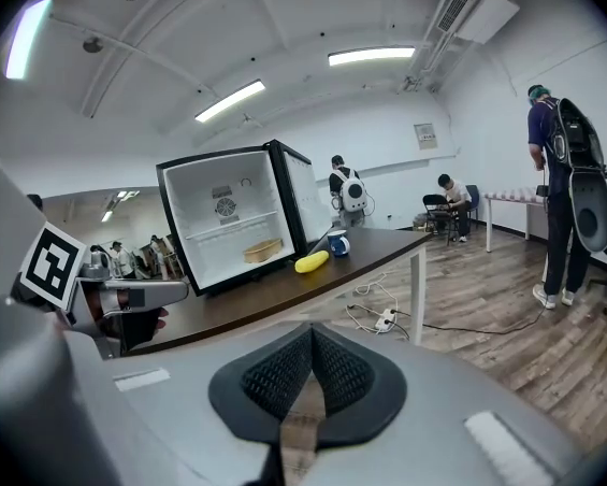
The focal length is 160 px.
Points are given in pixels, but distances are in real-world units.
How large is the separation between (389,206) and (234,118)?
383.3 centimetres

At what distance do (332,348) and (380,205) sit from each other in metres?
3.554

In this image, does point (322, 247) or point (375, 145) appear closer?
point (322, 247)

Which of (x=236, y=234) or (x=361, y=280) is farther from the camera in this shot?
(x=236, y=234)

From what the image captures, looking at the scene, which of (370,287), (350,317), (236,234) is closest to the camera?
(236,234)

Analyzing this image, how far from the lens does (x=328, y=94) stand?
2553 mm

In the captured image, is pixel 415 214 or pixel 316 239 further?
pixel 415 214

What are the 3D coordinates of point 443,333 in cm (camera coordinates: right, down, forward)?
(93.6, 62.7, 79.8)

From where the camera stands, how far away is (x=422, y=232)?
0.611 metres

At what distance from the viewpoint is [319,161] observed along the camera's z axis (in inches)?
121.48

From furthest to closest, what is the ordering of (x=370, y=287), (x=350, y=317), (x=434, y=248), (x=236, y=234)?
1. (x=434, y=248)
2. (x=370, y=287)
3. (x=350, y=317)
4. (x=236, y=234)

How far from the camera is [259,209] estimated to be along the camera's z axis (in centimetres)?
79.0

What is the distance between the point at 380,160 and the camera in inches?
113.53

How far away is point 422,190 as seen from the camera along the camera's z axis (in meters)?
2.877

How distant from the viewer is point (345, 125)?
9.220ft

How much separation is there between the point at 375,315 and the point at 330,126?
11.233ft

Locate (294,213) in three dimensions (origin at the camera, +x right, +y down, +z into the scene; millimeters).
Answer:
(-33, -113, 613)

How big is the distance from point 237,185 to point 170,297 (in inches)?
27.22

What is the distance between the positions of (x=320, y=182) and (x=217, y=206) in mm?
2823

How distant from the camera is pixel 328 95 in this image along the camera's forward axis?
264.0 cm

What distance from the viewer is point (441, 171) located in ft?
8.784

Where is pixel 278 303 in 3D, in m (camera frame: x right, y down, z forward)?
(-0.065, 0.158, 0.407)

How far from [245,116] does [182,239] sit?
3.547 metres
